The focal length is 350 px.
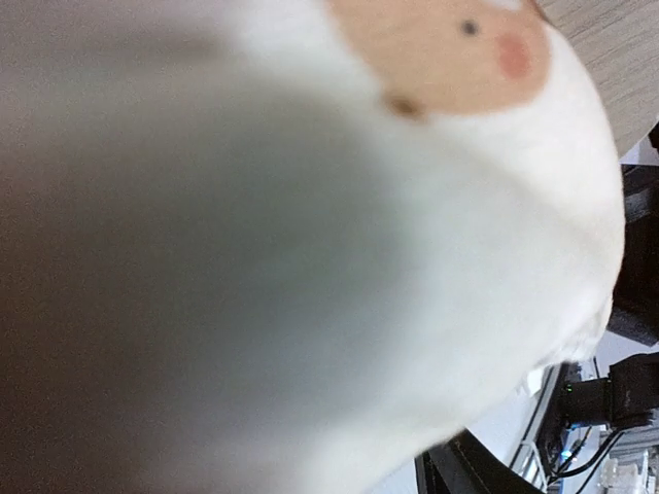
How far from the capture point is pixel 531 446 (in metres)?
0.29

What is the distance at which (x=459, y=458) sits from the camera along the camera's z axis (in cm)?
6.2

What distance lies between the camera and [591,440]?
15.34 inches

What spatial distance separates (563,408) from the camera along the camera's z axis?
336 mm

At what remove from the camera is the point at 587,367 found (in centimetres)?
44.4

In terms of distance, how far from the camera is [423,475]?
0.08 m

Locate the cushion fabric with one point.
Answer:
(310, 258)
